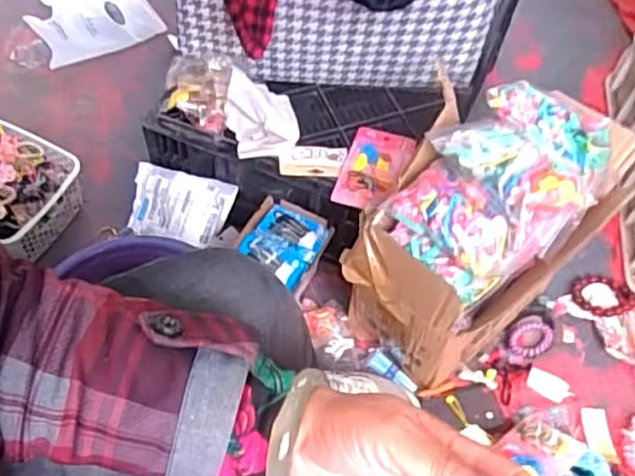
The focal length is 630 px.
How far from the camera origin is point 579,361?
37.15 inches

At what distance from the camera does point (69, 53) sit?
4.064 ft

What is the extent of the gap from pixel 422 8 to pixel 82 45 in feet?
2.412

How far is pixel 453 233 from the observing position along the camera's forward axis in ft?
2.257

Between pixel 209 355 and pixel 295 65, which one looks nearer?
pixel 209 355

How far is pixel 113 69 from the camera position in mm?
1223

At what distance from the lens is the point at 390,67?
0.920m

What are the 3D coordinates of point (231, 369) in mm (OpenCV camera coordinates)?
(-47, 71, 334)

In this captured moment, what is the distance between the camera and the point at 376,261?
2.431ft

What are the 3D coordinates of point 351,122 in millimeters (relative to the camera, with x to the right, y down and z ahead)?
(44, -161, 942)

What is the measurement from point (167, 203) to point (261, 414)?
65.9 cm

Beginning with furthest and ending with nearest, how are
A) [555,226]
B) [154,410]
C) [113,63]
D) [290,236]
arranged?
[113,63] → [290,236] → [555,226] → [154,410]

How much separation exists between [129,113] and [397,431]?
3.261ft

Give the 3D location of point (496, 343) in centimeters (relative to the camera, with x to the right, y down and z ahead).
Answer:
(25.3, 15.6, 94.4)

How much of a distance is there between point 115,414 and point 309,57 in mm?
681

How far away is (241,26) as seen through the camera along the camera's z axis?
791mm

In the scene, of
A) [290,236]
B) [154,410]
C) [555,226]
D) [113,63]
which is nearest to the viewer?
[154,410]

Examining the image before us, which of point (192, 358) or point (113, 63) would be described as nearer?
point (192, 358)

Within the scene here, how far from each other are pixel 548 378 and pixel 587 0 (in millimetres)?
843

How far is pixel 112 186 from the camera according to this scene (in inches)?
42.91

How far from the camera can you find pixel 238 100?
85.4 cm

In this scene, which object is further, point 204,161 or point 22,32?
point 22,32

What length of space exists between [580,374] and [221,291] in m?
0.695
